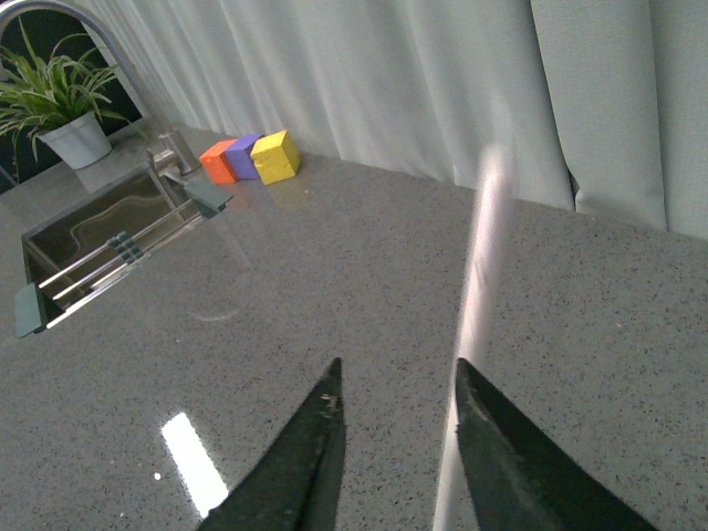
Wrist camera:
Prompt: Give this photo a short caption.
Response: Robot gripper above a speckled grey countertop

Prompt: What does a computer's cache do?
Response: It keeps frequently used data close at hand so it can be accessed faster.

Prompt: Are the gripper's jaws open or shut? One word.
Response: Open

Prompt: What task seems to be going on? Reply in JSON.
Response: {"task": "unclear", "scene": "open gripper over a countertop"}

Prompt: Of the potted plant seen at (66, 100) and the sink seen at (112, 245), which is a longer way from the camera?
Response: The potted plant.

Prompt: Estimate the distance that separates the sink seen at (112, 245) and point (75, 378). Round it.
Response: Approx. 35 cm.

